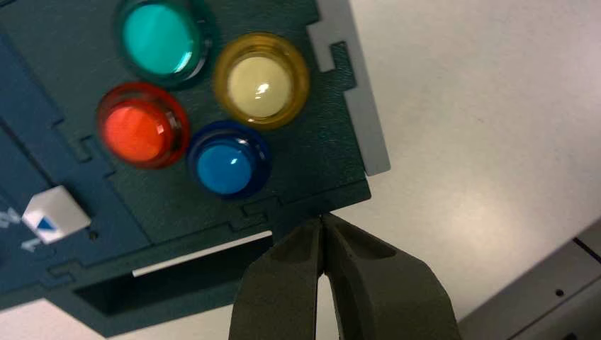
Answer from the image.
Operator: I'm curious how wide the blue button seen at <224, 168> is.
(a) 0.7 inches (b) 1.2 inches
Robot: a
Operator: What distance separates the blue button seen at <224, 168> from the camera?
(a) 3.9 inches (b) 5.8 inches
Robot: a
